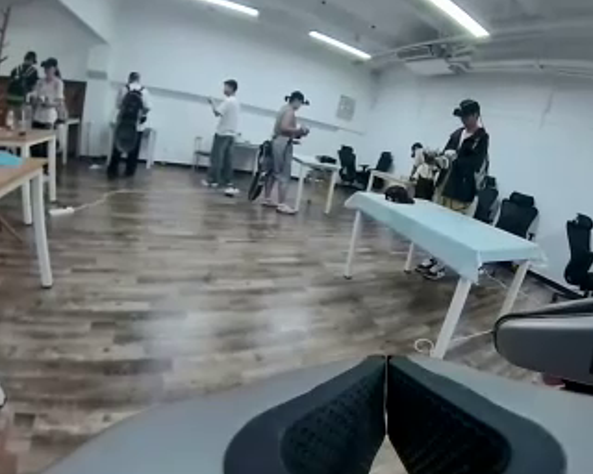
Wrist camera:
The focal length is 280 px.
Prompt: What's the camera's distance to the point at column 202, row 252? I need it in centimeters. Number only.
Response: 245.0

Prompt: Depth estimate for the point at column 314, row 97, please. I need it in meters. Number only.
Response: 5.918

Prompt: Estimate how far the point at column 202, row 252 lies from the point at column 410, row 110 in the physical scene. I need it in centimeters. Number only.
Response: 486.6

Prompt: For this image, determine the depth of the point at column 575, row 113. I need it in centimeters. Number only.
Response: 218.2

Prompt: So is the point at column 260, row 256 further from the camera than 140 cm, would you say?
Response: Yes

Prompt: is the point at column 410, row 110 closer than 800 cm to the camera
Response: Yes

